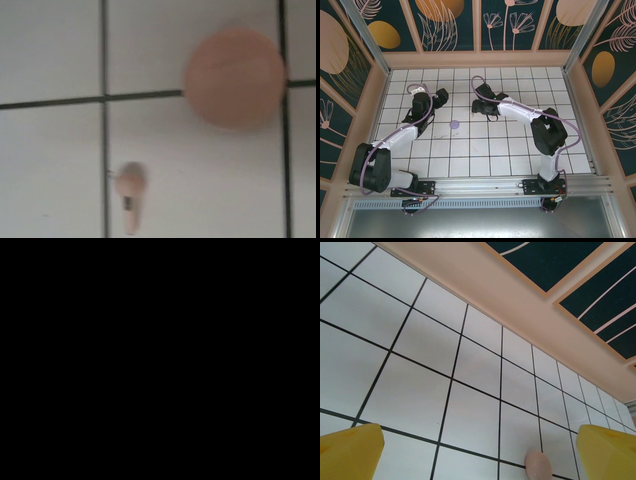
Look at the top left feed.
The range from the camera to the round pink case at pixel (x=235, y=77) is 0.166 metres.
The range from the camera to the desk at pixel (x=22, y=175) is 0.207 metres.
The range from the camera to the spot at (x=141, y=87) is 0.189 metres.
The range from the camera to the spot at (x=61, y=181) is 0.198 metres.
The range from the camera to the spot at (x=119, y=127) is 0.190 metres.
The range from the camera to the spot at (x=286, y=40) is 0.166 metres.
